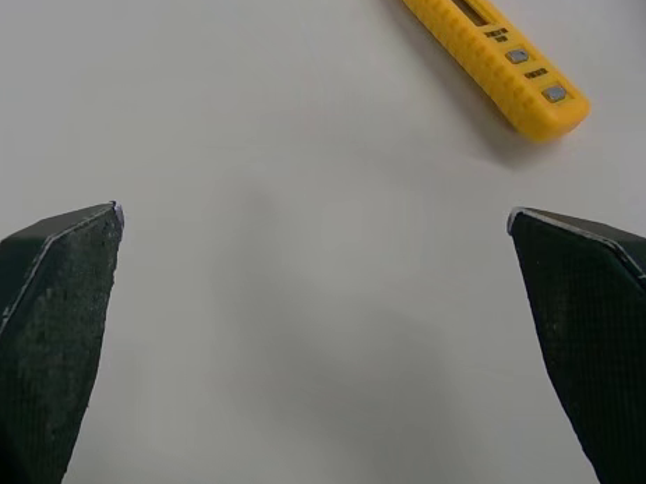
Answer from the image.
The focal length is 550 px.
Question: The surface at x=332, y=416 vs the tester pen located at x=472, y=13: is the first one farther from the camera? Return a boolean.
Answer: False

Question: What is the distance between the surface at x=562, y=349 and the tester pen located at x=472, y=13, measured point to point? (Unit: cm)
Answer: About 11.8 cm

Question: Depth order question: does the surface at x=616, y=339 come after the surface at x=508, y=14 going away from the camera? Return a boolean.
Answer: False

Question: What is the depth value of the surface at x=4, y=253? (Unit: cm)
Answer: About 6.6 cm

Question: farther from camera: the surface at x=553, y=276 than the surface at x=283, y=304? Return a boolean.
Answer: False

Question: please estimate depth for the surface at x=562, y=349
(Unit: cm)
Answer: About 8.3 cm

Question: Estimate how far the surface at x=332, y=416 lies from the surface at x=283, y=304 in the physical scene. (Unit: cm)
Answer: About 2.9 cm

